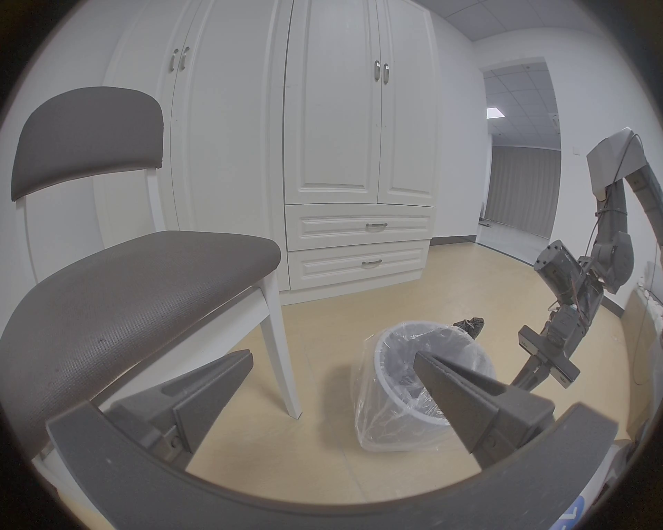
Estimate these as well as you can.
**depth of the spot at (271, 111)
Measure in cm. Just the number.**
48.0

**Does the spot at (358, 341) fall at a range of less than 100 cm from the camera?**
Yes.

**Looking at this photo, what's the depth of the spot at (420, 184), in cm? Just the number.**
79.2

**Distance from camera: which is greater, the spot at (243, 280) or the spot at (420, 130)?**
spot at (420, 130)

